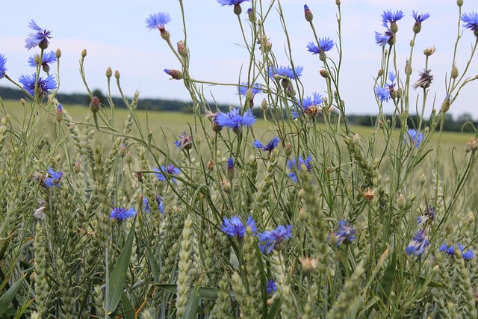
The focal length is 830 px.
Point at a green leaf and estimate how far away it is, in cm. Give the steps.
Position in the image: (119, 273)
Opposite edges: (108, 313), (135, 217)
Apparent size = sqrt((135 - 108)**2 + (313 - 217)**2) = 100 px
True size ~ 11.1 cm
Distance from the camera = focal length * true size / apparent size = 830 * 11.1 / 100 = 92.1 cm
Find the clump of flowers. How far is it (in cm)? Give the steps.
Position in the image: (235, 119)
Opposite edges: (214, 119), (255, 119)
Apparent size = 255 - 214 = 41 px
True size ~ 4.5 cm
Distance from the camera = focal length * true size / apparent size = 830 * 4.5 / 41 = 91.1 cm
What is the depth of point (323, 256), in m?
0.753
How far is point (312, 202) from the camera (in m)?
0.740
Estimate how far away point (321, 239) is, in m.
0.750
